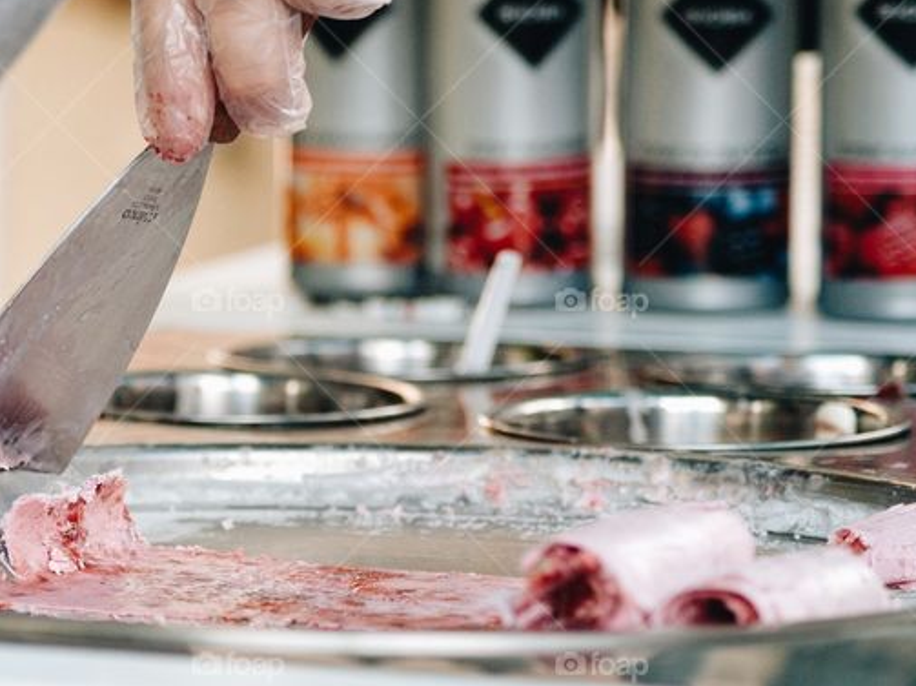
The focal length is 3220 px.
Question: what length is the small metal bowl seen at (698, 423)
Answer: about 5.6in

Question: Would you say the metal topping canister seen at (514, 46) or the small metal bowl seen at (698, 423) is farther from the camera?
Answer: the metal topping canister

